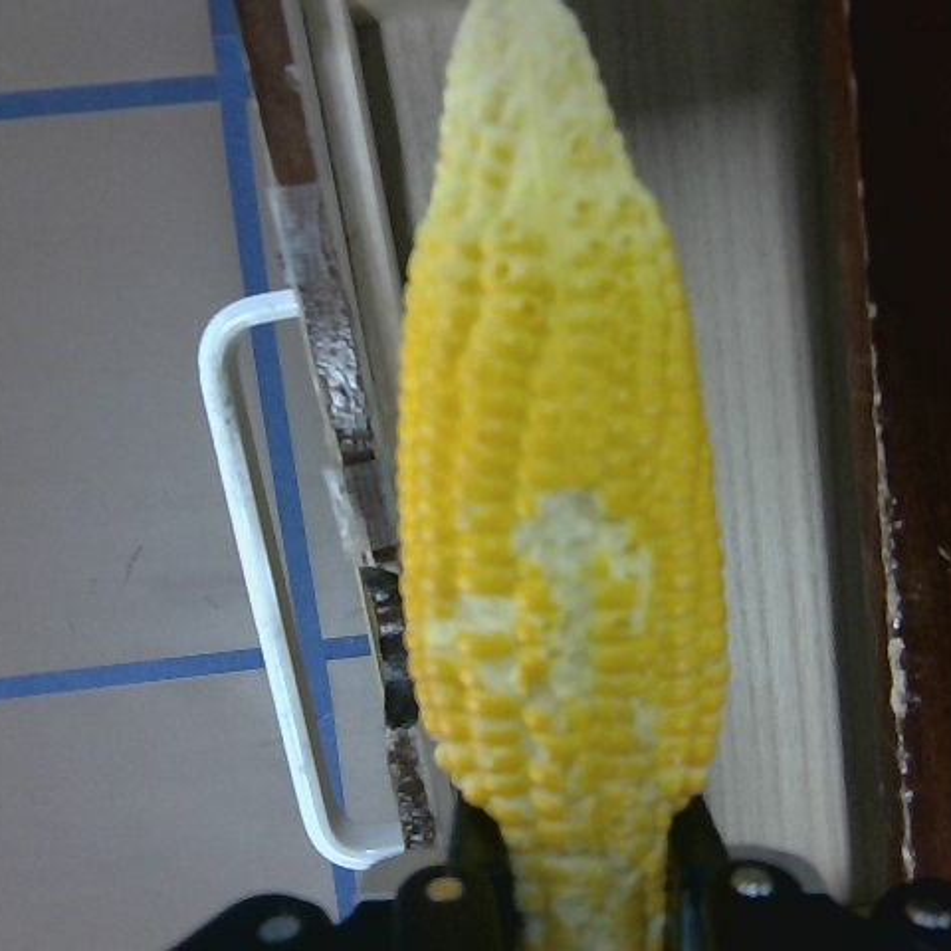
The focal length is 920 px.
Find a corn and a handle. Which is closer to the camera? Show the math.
Corn: at (561, 555), depth ≈ 11.9 cm
Handle: at (349, 843), depth ≈ 27.0 cm
Compare the depths: 11.9 < 27.0
Answer: corn
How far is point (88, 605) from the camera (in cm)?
40.1
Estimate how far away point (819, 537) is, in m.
0.286
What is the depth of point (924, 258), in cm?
18.5
